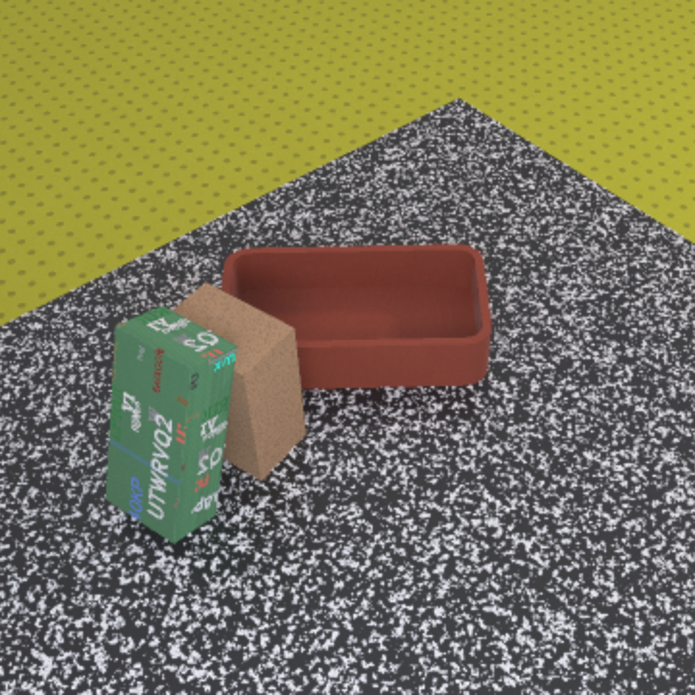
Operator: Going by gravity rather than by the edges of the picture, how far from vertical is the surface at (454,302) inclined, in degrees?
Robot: 90
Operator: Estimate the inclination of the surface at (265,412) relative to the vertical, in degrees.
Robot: 0
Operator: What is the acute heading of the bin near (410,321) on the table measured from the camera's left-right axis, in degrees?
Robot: 0
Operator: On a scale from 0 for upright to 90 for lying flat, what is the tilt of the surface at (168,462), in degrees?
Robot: 19
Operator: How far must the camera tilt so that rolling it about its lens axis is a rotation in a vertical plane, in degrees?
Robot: 47
